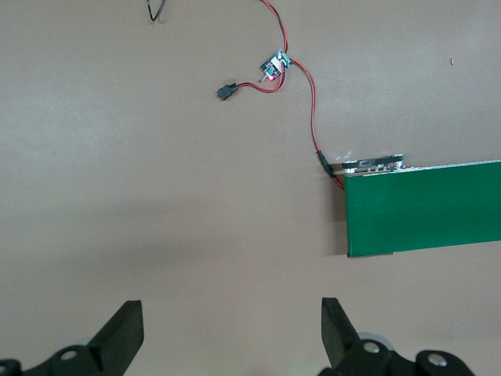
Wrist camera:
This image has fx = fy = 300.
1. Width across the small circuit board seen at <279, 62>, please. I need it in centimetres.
3.4 centimetres
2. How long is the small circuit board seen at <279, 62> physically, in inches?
2.3 inches
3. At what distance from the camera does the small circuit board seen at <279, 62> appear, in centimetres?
55.3 centimetres
